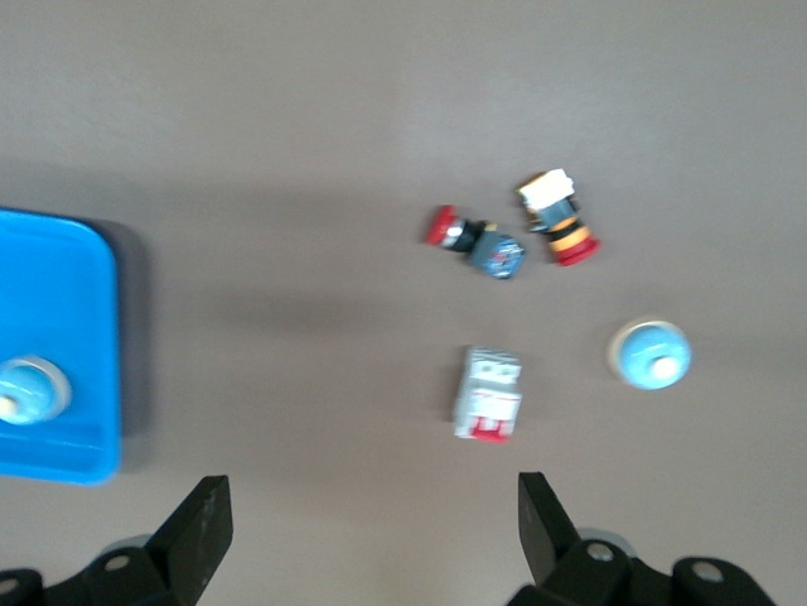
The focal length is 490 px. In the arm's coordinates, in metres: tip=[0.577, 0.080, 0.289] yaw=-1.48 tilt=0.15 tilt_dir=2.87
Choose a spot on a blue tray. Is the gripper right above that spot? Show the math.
Blue tray: at (57, 264)
Spot straight below the gripper: (408, 288)
Error right in the picture ≈ -0.325 m
Error up in the picture ≈ 0.026 m
Picture right, in the arm's axes = (cos(yaw), sin(yaw)) = (cos(-1.48), sin(-1.48)) = (0.091, -0.996)
Picture up, in the arm's axes = (-sin(yaw), cos(yaw)) = (0.996, 0.091)
Move = error right × picture right + error up × picture up = -0.325 × (0.091, -0.996) + 0.026 × (0.996, 0.091) = (-0.004, 0.326) m
New position = tip + move = (0.577, 0.080) + (-0.004, 0.326) = (0.573, 0.406) m
Distance to move = √((-0.004)² + 0.326²) = 0.326 m
Lined up (within 0.02 m)? 0.326 ≥ 0.02, so no
